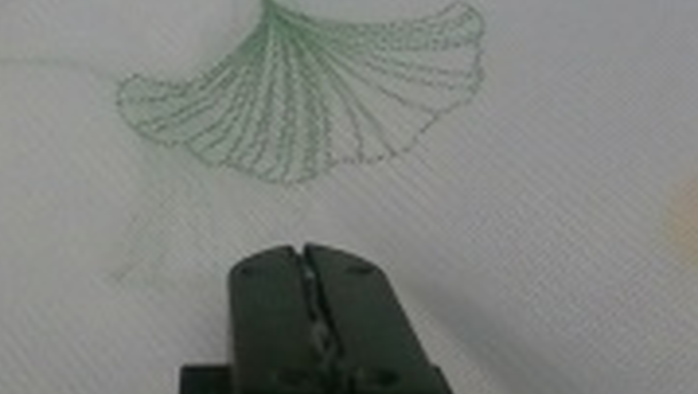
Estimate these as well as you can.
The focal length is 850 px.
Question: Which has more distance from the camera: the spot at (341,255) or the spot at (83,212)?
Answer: spot at (83,212)

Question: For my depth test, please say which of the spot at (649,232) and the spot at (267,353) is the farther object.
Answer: spot at (649,232)

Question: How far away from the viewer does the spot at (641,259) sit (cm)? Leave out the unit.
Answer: 12.3

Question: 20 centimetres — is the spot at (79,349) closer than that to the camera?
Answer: yep

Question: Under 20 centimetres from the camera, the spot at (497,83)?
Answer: yep

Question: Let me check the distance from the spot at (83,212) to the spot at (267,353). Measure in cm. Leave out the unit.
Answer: 6.0

